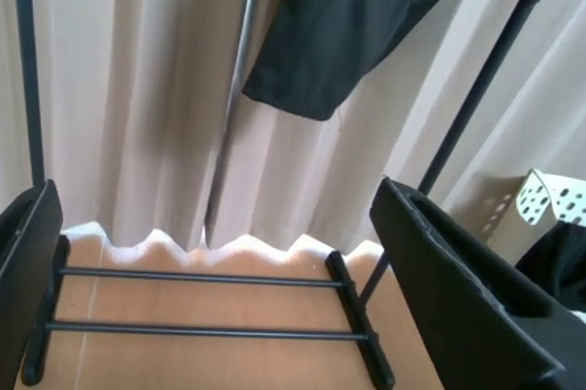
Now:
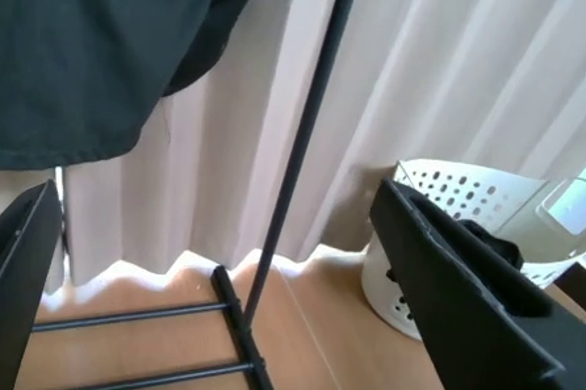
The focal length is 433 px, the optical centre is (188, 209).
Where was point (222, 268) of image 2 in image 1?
[338, 253]
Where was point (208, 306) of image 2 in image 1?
[324, 283]
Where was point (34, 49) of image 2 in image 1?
[324, 26]
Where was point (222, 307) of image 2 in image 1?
[337, 286]
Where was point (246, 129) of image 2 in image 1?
[388, 125]
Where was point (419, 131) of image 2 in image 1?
[551, 147]
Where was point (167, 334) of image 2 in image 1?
[286, 300]
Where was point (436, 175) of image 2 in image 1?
[564, 192]
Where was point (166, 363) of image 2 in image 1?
[286, 323]
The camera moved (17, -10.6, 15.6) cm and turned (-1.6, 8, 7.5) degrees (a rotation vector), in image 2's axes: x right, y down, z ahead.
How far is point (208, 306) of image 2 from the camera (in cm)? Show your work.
Match in image 1: (324, 283)
Lens distortion: small
Corrected for the turn = (324, 283) rotated by (1.6, -8, -7.5) degrees = (267, 255)
Shift in x = 267 - 208 = 59 px
Pixels from centre = 267 - 188 = 79 px
Depth = (focal length × move right - pixels from centre × move ahead) / shift = (433 × 17 - 79 × 15.6) / 59 = (7361 - 1232.4) / 59 = 6128.6 / 59 = 103.9 cm
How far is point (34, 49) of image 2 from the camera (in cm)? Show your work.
Match in image 1: (324, 26)
Lens distortion: small
Corrected for the turn = (324, 26) rotated by (1.6, -8, -7.5) degrees = (236, 5)
Shift in x = 236 - 34 = 202 px
Pixels from centre = 236 - 188 = 48 px
Depth = (focal length × move right - pixels from centre × move ahead) / shift = (433 × 17 - 48 × 15.6) / 202 = (7361 - 748.8) / 202 = 6612.2 / 202 = 32.7 cm
